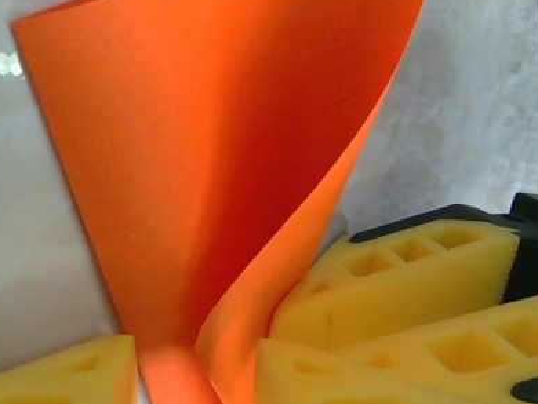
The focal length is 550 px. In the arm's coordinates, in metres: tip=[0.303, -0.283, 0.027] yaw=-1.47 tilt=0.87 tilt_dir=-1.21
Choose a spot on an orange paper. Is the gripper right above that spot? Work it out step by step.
Orange paper: at (215, 146)
Going straight down, the gripper lands at: (160, 343)
Gap right in the picture ≈ 0.013 m
Gap up in the picture ≈ 0.035 m
Picture right, in the arm's axes = (cos(yaw), sin(yaw)) = (cos(-1.47), sin(-1.47)) = (0.101, -0.995)
Picture up, in the arm's axes = (-sin(yaw), cos(yaw)) = (0.995, 0.101)
Move = gap right × picture right + gap up × picture up = 0.013 × (0.101, -0.995) + 0.035 × (0.995, 0.101) = (0.036, -0.009) m
Goal = tip + move = (0.303, -0.283) + (0.036, -0.009) = (0.339, -0.292) m
Length of the move = √(0.036² + (-0.009)²) = 0.037 m
Lined up (within 0.02 m)? 0.037 ≥ 0.02, so no
